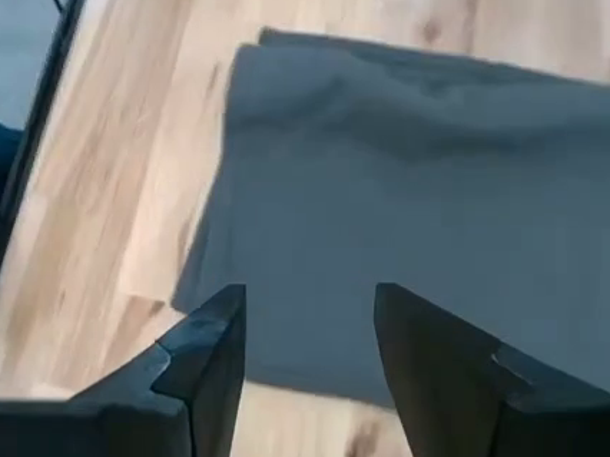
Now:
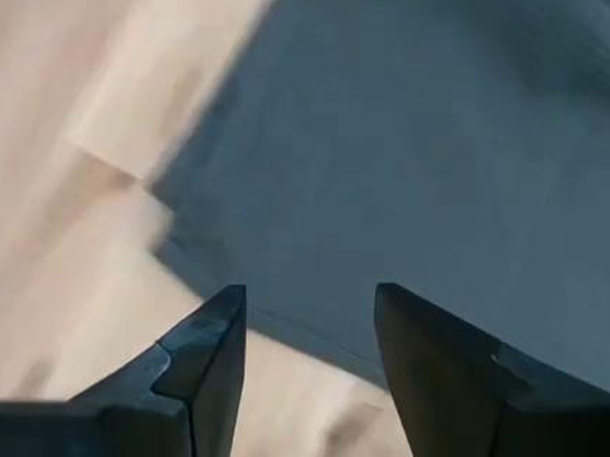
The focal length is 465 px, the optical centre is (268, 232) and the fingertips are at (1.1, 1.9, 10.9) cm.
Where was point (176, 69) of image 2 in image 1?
[175, 224]
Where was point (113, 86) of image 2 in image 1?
[140, 248]
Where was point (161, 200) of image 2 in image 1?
[184, 311]
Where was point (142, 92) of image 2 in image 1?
[158, 246]
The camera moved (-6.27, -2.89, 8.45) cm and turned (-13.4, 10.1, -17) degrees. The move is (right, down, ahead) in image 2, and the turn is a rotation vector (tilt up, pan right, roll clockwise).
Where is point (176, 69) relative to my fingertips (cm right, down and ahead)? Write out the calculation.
In image 1: (175, 224)
Lens distortion: small
Without the rotation = (175, 224) rotated by (13.4, -10.1, 17) degrees = (105, 68)
Disparity in x = 105 - 176 = -71 px
Pixels from centre = 105 - 268 = -163 px
Depth = (focal length * move right - pixels from centre * move ahead) / disparity = (465 * (-6.27) - (-163) * 8.45) / (-71) = (-2915.55 - (-1377.35)) / (-71) = -1538.2 / (-71) = 21.7 cm
Right of the camera = (x - centre x) * depth / focal length = (176 - 268) * 21.7 / 465 = -4.3 cm
Down from the camera = (y - centre y) * depth / focal length = (69 - 232) * 21.7 / 465 = -7.6 cm
Offset = (right, down, depth) - fingertips = (-4.3, -7.6, 21.7) - (1.1, 1.9, 10.9) = (-5.4, -9.5, 10.8) cm
Between the fingers? no
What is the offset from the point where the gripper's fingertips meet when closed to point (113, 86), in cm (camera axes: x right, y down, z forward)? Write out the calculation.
In image 1: (140, 248)
Lens distortion: small
Without the rotation = (140, 248) rotated by (13.4, -10.1, 17) degrees = (60, 81)
Disparity in x = 60 - 113 = -53 px
Pixels from centre = 60 - 268 = -208 px
Depth = (focal length * move right - pixels from centre * move ahead) / disparity = (465 * (-6.27) - (-208) * 8.45) / (-53) = (-2915.55 - (-1757.6)) / (-53) = -1157.95 / (-53) = 21.8 cm
Right of the camera = (x - centre x) * depth / focal length = (113 - 268) * 21.8 / 465 = -7.3 cm
Down from the camera = (y - centre y) * depth / focal length = (86 - 232) * 21.8 / 465 = -6.8 cm
Offset = (right, down, depth) - fingertips = (-7.3, -6.8, 21.8) - (1.1, 1.9, 10.9) = (-8.4, -8.7, 10.9) cm
Between the fingers? no
